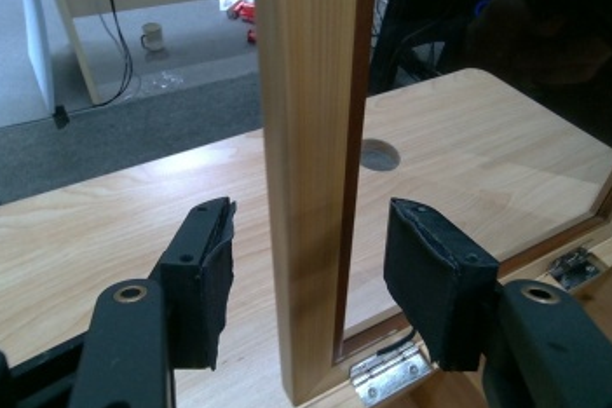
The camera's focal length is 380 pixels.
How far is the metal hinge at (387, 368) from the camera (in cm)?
16.6
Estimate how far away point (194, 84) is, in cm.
162.7
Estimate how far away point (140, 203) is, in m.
0.325
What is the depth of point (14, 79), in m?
1.557
